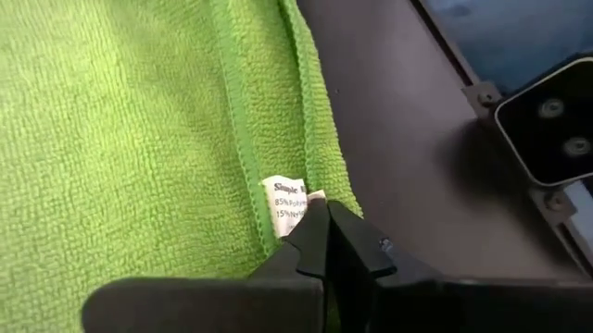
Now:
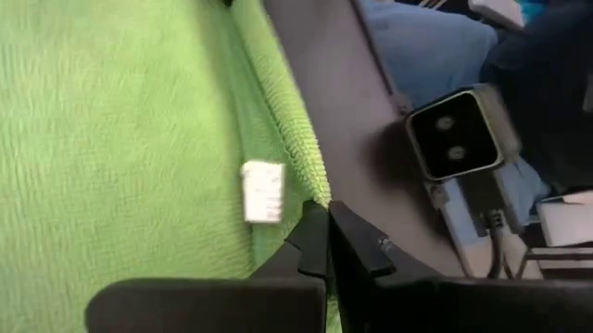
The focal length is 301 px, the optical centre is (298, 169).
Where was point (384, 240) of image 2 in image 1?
on the gripper
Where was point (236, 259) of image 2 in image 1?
hidden
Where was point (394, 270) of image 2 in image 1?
on the gripper
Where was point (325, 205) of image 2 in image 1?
on the gripper
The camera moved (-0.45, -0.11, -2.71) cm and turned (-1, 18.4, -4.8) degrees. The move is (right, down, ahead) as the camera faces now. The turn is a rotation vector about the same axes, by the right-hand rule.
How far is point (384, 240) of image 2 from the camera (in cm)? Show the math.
In image 1: it moves with the camera, so can't triangulate
Depth by eye ≈ 7.5 cm
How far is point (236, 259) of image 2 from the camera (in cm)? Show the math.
In image 1: hidden, so can't triangulate
Depth by eye ≈ 11.4 cm
